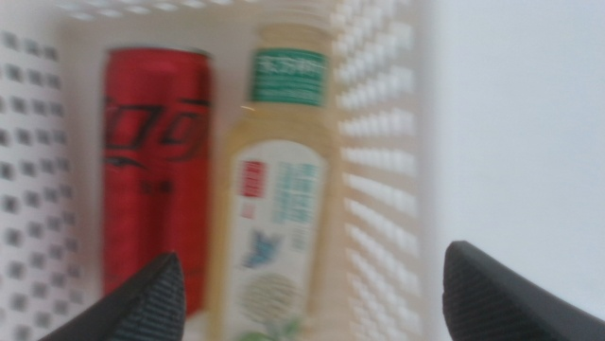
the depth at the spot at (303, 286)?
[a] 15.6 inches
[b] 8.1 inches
b
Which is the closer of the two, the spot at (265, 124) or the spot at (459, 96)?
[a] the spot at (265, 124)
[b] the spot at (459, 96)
a
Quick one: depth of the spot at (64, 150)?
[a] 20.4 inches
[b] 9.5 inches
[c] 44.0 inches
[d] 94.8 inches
b
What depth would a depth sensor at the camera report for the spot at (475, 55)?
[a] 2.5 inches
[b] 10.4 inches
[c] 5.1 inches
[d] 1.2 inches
b
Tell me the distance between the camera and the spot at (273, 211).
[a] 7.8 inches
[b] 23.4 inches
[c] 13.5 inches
a
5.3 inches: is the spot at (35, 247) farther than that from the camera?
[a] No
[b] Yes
b
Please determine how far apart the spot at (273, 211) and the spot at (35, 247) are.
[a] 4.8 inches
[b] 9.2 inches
a
